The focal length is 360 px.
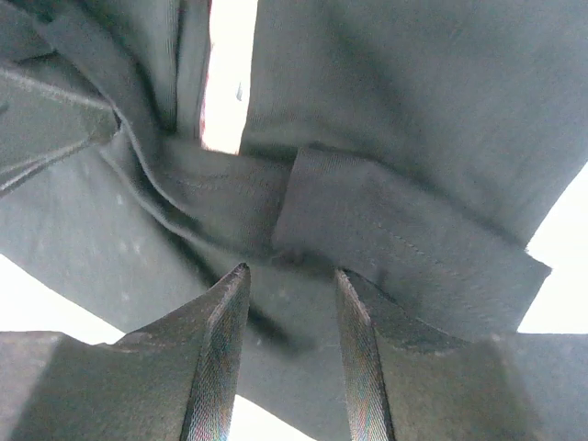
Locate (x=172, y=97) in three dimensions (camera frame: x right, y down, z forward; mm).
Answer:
(-52, -54, 153)

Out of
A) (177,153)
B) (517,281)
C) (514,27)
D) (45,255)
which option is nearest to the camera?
(514,27)

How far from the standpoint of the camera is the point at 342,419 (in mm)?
199

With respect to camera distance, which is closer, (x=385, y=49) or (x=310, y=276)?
(x=385, y=49)

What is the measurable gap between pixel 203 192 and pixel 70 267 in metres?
0.111

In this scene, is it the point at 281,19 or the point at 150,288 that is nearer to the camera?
the point at 281,19

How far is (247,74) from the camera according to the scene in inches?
5.70

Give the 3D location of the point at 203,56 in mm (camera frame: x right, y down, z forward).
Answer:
(-37, -69, 146)

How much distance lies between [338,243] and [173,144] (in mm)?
86

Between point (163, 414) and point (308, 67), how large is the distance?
0.392ft

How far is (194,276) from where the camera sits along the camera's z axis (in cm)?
18.3

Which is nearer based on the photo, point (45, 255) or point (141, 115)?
point (141, 115)

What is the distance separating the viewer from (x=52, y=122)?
4.40 inches

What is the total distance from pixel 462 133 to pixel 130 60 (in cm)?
13.4

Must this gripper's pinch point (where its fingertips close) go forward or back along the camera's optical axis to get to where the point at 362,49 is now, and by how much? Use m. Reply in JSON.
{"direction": "back", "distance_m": 0.022}

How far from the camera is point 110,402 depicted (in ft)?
0.148

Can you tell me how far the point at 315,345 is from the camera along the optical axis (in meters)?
0.181

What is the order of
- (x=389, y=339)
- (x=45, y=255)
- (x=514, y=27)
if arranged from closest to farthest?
(x=389, y=339) < (x=514, y=27) < (x=45, y=255)

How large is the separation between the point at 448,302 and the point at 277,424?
0.146 metres

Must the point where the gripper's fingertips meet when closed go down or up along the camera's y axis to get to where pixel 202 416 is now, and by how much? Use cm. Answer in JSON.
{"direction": "down", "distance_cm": 2.1}

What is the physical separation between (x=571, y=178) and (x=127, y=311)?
0.725 feet

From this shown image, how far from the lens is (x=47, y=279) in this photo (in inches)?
8.77

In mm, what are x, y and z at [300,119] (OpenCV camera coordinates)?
(3, -41, 143)

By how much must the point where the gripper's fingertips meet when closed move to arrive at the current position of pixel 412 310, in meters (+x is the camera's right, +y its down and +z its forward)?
(0.050, 0.017, 0.000)

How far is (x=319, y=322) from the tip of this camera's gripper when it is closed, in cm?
3.9

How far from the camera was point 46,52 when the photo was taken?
14.6 cm

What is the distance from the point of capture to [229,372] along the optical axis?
4.07 inches
